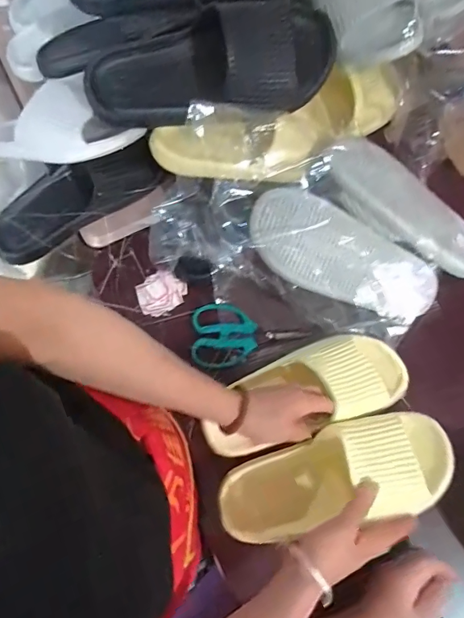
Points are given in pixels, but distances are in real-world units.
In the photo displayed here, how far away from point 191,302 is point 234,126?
0.226 m

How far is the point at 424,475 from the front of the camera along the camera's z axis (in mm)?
451

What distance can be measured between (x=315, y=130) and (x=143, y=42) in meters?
0.229

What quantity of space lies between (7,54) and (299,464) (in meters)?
0.685

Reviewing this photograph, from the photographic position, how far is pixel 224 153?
486 mm

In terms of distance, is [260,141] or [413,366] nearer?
[260,141]

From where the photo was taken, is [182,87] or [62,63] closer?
[182,87]

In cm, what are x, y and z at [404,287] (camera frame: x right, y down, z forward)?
(22.4, -2.8, 53.1)

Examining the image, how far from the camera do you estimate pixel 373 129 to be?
60.7 cm

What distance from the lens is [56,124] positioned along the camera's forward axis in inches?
19.53

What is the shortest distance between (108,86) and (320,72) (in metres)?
0.238

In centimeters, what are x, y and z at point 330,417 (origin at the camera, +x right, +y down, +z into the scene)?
(10.9, 12.1, 45.4)

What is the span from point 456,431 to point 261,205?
39.3 centimetres

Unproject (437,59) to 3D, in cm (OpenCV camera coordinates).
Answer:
(26.0, -31.6, 51.8)

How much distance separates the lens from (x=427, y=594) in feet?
1.388

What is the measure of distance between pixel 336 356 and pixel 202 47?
15.13 inches

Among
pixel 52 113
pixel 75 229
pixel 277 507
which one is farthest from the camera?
pixel 75 229

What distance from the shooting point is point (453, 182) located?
1.951 ft

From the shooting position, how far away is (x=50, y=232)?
55.4cm

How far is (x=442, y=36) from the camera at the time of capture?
50.4 centimetres

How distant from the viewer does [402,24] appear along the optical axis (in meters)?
0.491

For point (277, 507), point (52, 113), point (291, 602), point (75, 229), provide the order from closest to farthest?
point (291, 602)
point (277, 507)
point (52, 113)
point (75, 229)

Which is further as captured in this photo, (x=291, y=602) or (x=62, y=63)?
(x=62, y=63)
